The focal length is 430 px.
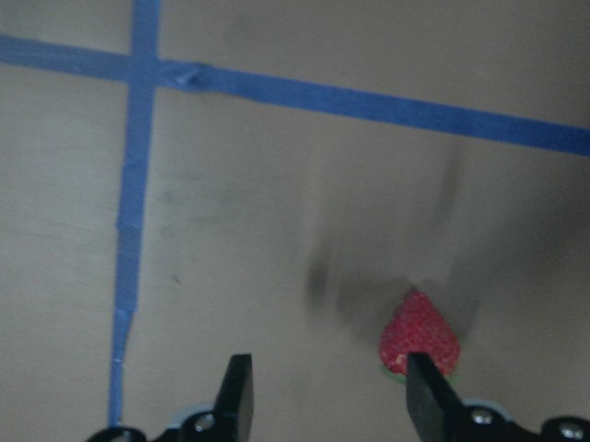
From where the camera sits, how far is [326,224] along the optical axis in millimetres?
175

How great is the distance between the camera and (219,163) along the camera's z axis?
0.551 ft

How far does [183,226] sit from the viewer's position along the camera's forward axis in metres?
0.176

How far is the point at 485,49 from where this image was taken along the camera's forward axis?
0.503 ft

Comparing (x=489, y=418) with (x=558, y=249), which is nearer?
(x=489, y=418)

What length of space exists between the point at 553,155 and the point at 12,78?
8.17 inches

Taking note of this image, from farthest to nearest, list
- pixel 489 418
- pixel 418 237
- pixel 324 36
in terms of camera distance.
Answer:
pixel 418 237 > pixel 324 36 > pixel 489 418

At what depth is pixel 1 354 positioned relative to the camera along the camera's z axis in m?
0.196

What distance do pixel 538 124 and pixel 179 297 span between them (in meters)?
0.160

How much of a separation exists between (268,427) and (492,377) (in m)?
0.107

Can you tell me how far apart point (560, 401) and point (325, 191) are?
0.490 feet

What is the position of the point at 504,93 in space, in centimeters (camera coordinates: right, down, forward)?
(7.7, -4.8, 15.8)

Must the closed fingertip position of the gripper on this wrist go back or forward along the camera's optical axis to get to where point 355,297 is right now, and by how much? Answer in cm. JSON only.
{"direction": "forward", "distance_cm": 2.4}

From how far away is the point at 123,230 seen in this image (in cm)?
17.7

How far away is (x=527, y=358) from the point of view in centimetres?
19.2

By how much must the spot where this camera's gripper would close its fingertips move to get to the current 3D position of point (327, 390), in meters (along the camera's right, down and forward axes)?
(0.002, 0.020, 0.038)

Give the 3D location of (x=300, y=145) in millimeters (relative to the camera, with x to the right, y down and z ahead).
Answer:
(1, -30, 165)

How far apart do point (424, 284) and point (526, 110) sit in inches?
3.09

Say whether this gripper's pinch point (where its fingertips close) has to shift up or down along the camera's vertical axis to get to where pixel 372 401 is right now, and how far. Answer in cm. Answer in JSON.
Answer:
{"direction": "down", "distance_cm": 2.6}

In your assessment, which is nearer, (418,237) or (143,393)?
(418,237)

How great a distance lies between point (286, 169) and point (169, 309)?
0.266ft

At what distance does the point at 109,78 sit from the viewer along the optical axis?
0.521 ft

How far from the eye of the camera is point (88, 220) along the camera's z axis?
0.577 ft

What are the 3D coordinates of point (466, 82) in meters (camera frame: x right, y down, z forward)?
(0.062, -0.052, 0.157)

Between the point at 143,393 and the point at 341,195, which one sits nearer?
the point at 341,195

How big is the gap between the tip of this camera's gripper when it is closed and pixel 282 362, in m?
0.039

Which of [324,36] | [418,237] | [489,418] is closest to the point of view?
[489,418]
